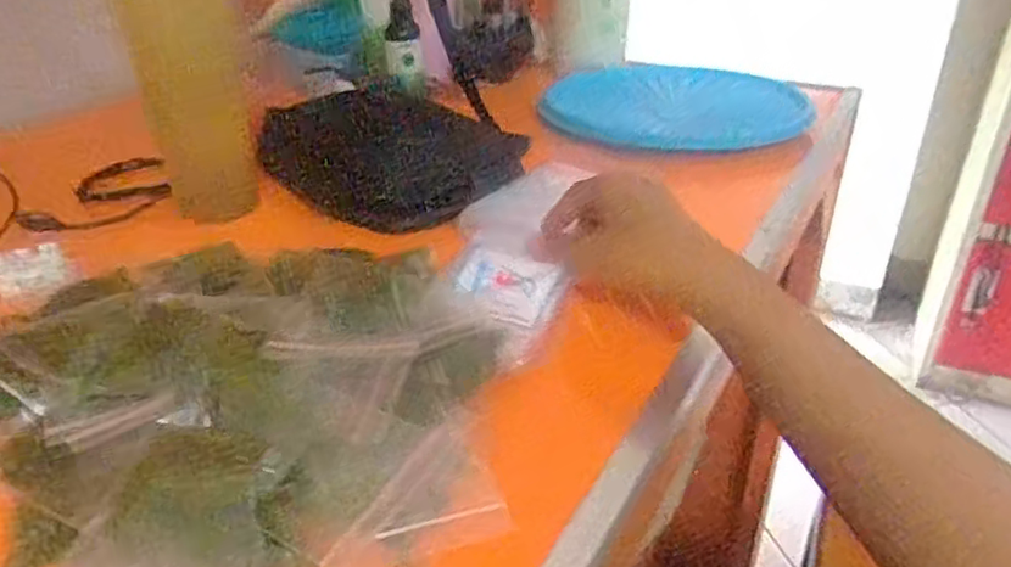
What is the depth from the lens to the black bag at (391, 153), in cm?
59.5
